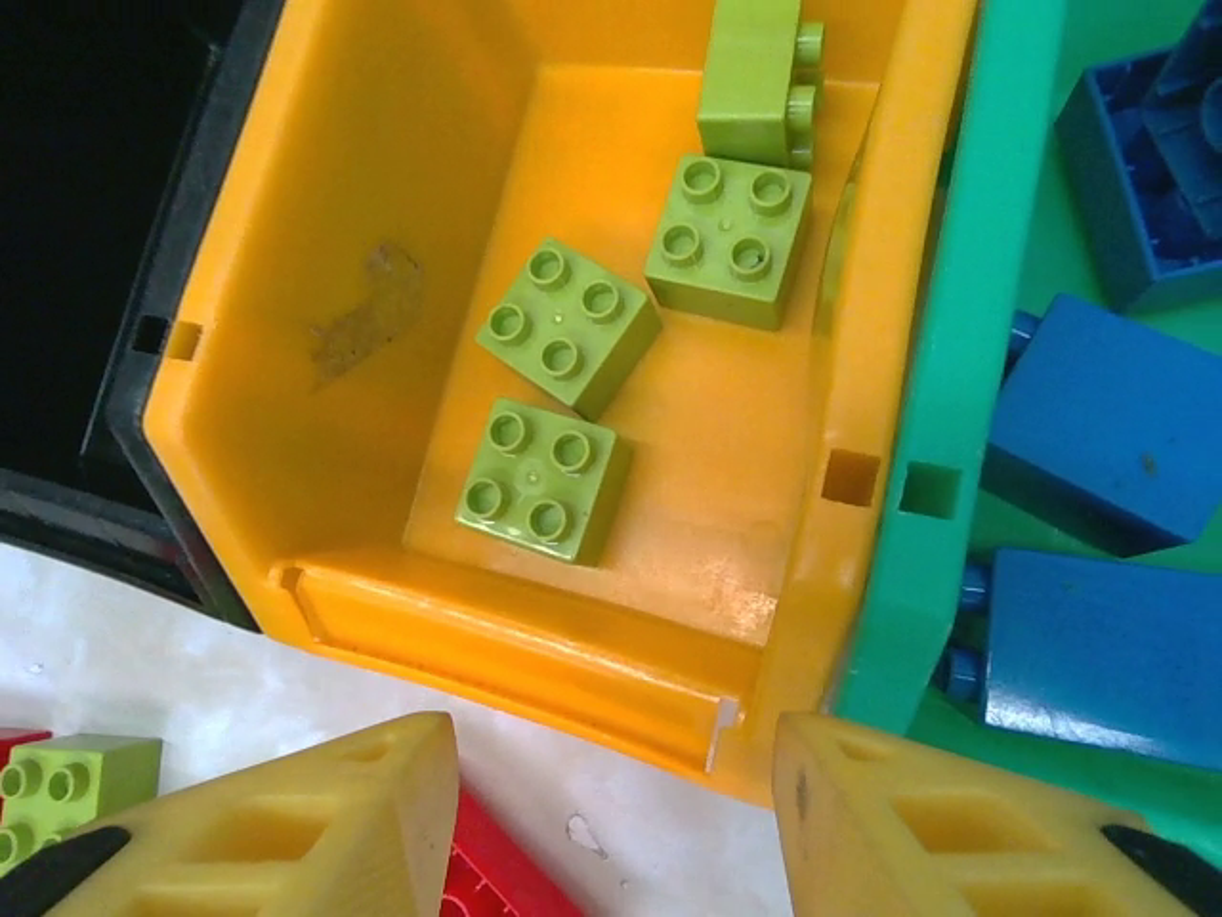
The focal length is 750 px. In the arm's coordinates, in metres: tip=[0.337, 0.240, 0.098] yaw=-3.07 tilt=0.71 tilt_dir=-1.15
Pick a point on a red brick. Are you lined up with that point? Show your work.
Red brick: at (501, 868)
Spot straight below the gripper: (684, 712)
Gap right in the picture ≈ -0.047 m
Gap up in the picture ≈ -0.037 m
Picture right, in the arm's axes = (cos(yaw), sin(yaw)) = (cos(-3.07), sin(-3.07)) = (-0.997, -0.072)
Picture up, in the arm's axes = (-sin(yaw), cos(yaw)) = (0.072, -0.997)
Move = gap right × picture right + gap up × picture up = -0.047 × (-0.997, -0.072) + (-0.037) × (0.072, -0.997) = (0.044, 0.040) m
Target = tip + move = (0.337, 0.240) + (0.044, 0.040) = (0.381, 0.280) m
Distance to move = √(0.044² + 0.040²) = 0.059 m
Lined up (within 0.02 m)? 0.059 ≥ 0.02, so no
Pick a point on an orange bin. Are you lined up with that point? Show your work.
Orange bin: at (344, 230)
Spot straight below the gripper: (684, 712)
Gap right in the picture ≈ -0.064 m
Gap up in the picture ≈ 0.096 m
Picture right, in the arm's axes = (cos(yaw), sin(yaw)) = (cos(-3.07), sin(-3.07)) = (-0.997, -0.072)
Picture up, in the arm's axes = (-sin(yaw), cos(yaw)) = (0.072, -0.997)
Move = gap right × picture right + gap up × picture up = -0.064 × (-0.997, -0.072) + 0.096 × (0.072, -0.997) = (0.071, -0.091) m
Target = tip + move = (0.337, 0.240) + (0.071, -0.091) = (0.408, 0.149) m
Distance to move = √(0.071² + (-0.091)²) = 0.115 m
Lined up (within 0.02 m)? 0.115 ≥ 0.02, so no
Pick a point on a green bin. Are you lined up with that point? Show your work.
Green bin: at (955, 325)
Spot straight below the gripper: (684, 712)
Gap right in the picture ≈ 0.045 m
Gap up in the picture ≈ 0.053 m
Picture right, in the arm's axes = (cos(yaw), sin(yaw)) = (cos(-3.07), sin(-3.07)) = (-0.997, -0.072)
Picture up, in the arm's axes = (-sin(yaw), cos(yaw)) = (0.072, -0.997)
Move = gap right × picture right + gap up × picture up = 0.045 × (-0.997, -0.072) + 0.053 × (0.072, -0.997) = (-0.041, -0.056) m
Target = tip + move = (0.337, 0.240) + (-0.041, -0.056) = (0.296, 0.184) m
Distance to move = √((-0.041)² + (-0.056)²) = 0.069 m
Lined up (within 0.02 m)? 0.069 ≥ 0.02, so no
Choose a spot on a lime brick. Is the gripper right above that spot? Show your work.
Lime brick: at (69, 788)
Spot straight below the gripper: (684, 712)
Gap right in the picture ≈ -0.167 m
Gap up in the picture ≈ -0.025 m
Picture right, in the arm's axes = (cos(yaw), sin(yaw)) = (cos(-3.07), sin(-3.07)) = (-0.997, -0.072)
Picture up, in the arm's axes = (-sin(yaw), cos(yaw)) = (0.072, -0.997)
Move = gap right × picture right + gap up × picture up = -0.167 × (-0.997, -0.072) + (-0.025) × (0.072, -0.997) = (0.165, 0.037) m
Target = tip + move = (0.337, 0.240) + (0.165, 0.037) = (0.502, 0.277) m
Distance to move = √(0.165² + 0.037²) = 0.169 m
Lined up (within 0.02 m)? 0.169 ≥ 0.02, so no
